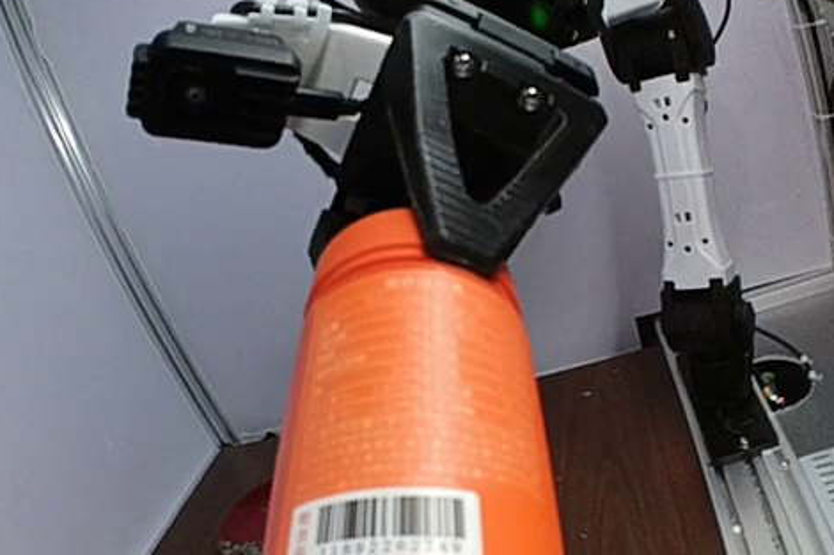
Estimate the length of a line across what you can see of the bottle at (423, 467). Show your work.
Actual size ≈ 4.6 cm
Edges: (277, 467), (550, 467)
Apparent size = 550 - 277 = 273 px
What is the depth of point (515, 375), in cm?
10.6
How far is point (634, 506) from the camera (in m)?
0.506
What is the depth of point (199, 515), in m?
0.787
